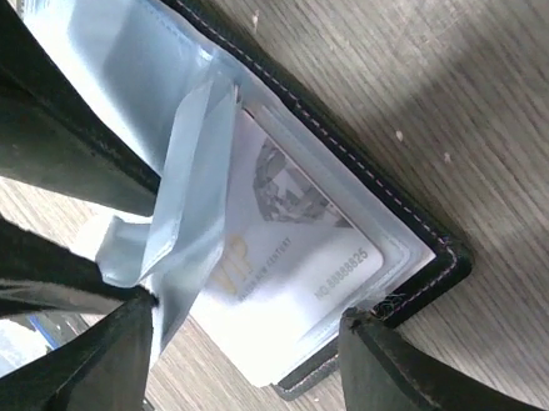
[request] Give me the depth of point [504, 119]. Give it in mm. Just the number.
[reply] 110
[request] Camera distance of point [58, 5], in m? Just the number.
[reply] 0.168
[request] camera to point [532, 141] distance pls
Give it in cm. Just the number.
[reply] 10.9
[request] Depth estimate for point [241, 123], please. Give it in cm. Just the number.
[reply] 14.3
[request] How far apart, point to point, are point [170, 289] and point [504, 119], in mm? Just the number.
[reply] 89
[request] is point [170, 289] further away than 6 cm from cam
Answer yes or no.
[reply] yes
